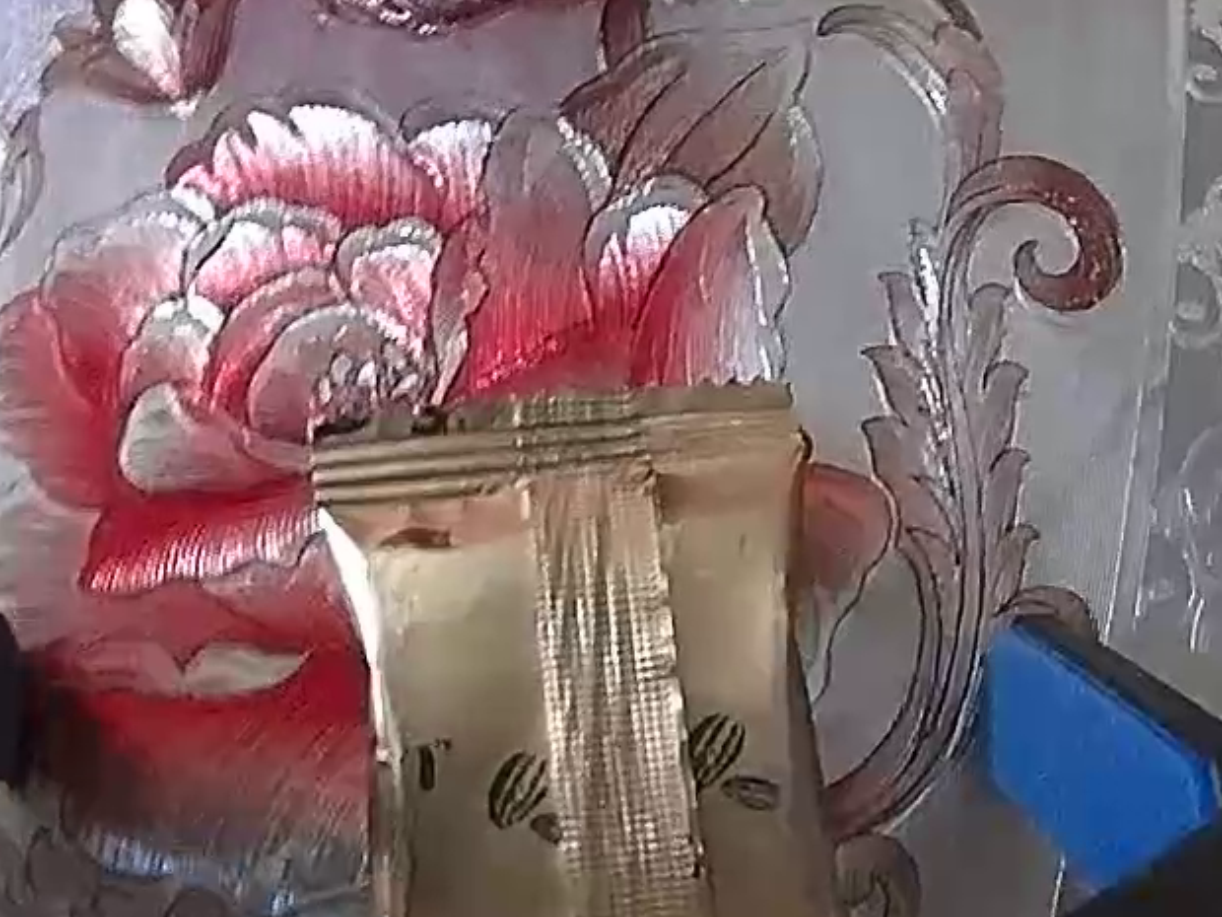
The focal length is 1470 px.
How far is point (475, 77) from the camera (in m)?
0.177
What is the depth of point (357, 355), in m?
0.163
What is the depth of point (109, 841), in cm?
14.2
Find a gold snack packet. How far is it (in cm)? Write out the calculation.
Location: (588, 693)
Edge pixels: (377, 748), (806, 699)
Size in pixels = sqrt((806 - 377)^2 + (748 - 699)^2) = 432 px
Physical size: about 4.2 cm
Depth = focal length * physical size / size in pixels = 1470 * 4.2 / 432 = 14.3 cm
